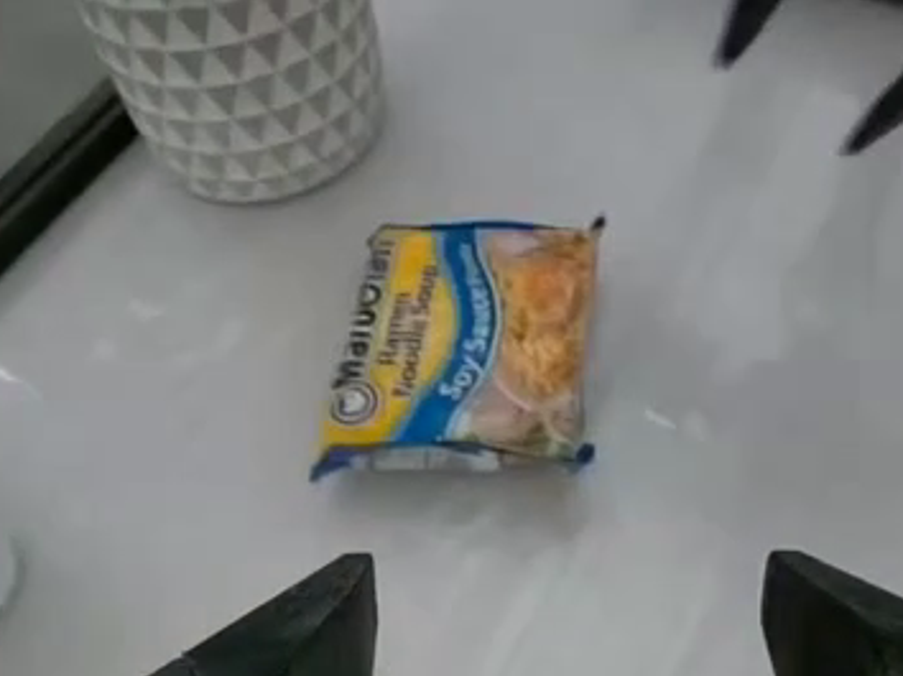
Input: How wide should I open the fingers to get around the blue-and-yellow noodle packet at [455, 399]? No need to be exact.
Output: Approximately 98 millimeters.
Input: What is the depth value of the blue-and-yellow noodle packet at [455, 399]? No need to be exact.
Output: Approximately 323 millimeters.
